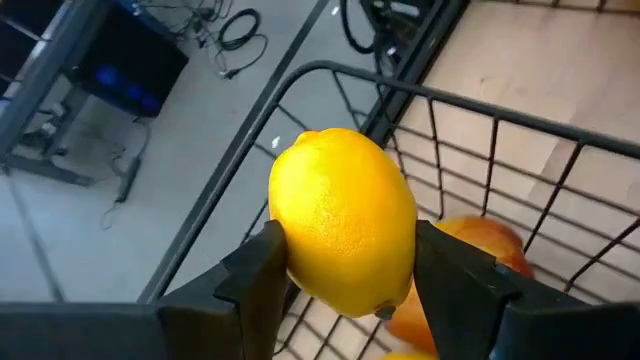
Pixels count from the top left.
Question: Please estimate how far the spot at (45, 130) lies from the spot at (356, 328). Give it in meters.
Answer: 2.66 m

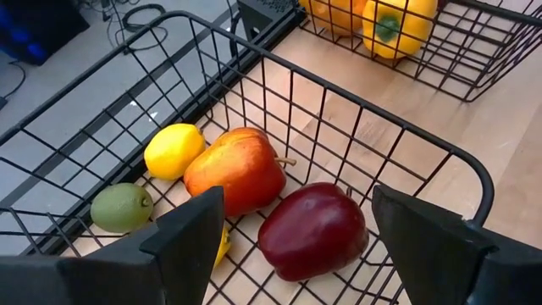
Question: Please estimate how far the spot at (420, 26) lies from the spot at (334, 43). Give it in meters.
Answer: 0.11 m

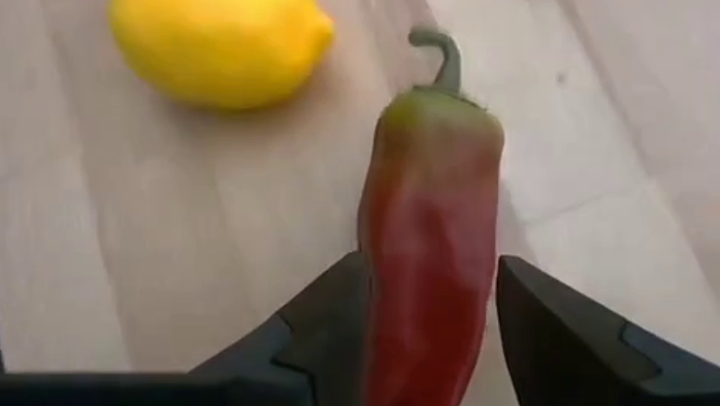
Question: Please estimate how far the spot at (552, 95) lies from the spot at (602, 199). Give it in meters.
Answer: 0.04 m

